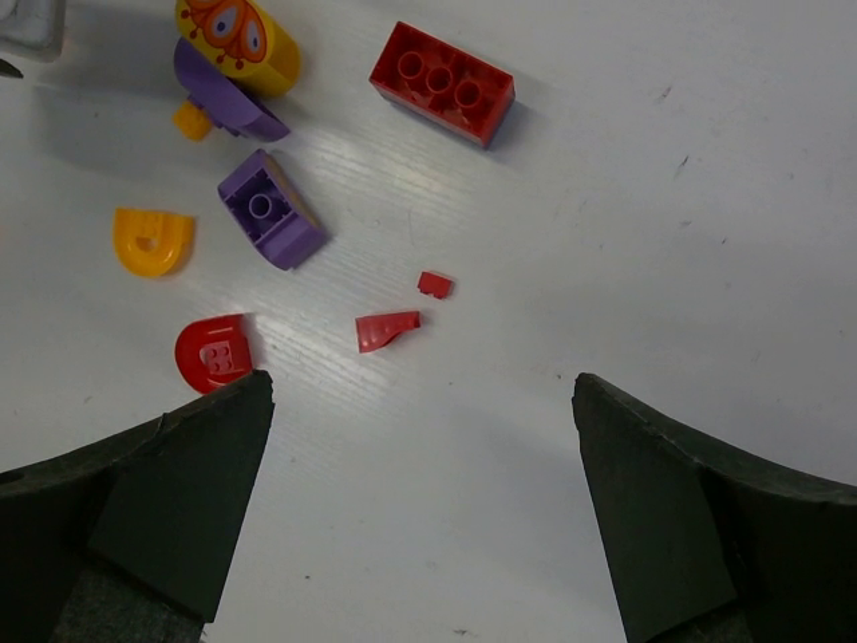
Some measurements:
is the purple wedge sitting to the left of the fingers? Answer in JSON.
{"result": true}
On which side of the gripper does the orange U-piece appear in the picture, right or left? Answer in JSON.
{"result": "left"}
Seen in the photo, is the red brick located at (442, 83) positioned left or right of the orange U-piece? Answer in JSON.
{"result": "right"}
Judging by the image, which way, down or up, should the purple wedge go to reach the red brick located at (442, 83)? Answer in JSON.
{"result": "up"}
Up or down in the image: which way must the orange U-piece move to reach the red brick located at (442, 83)? Answer in JSON.
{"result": "up"}
